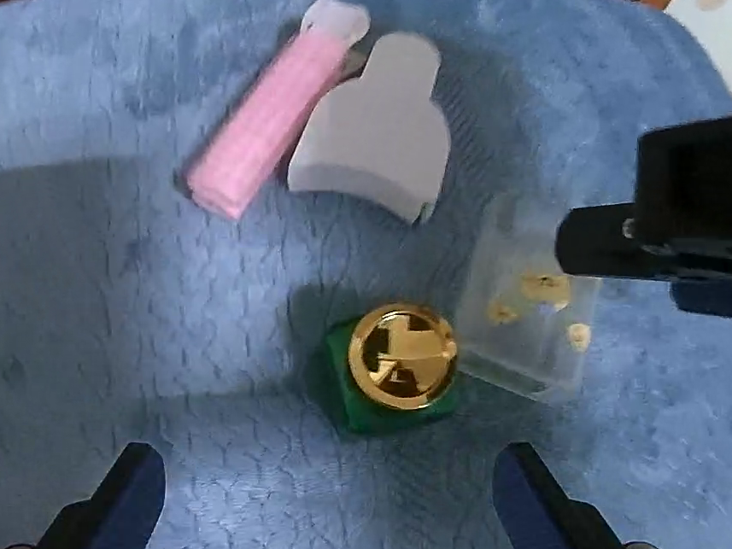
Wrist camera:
If the pink bar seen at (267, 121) is struck on the side facing away from the gold cap seen at (400, 353), which way does it get knocked from the camera's view, left or right?
Answer:
right
Scanning this photo from top to bottom, which do you reach first, the gold cap seen at (400, 353) or the pink bar?
Answer:
the pink bar
Is it wrong to say that the pink bar sits right of the gold cap seen at (400, 353) from the camera's point of view?
Answer:
yes
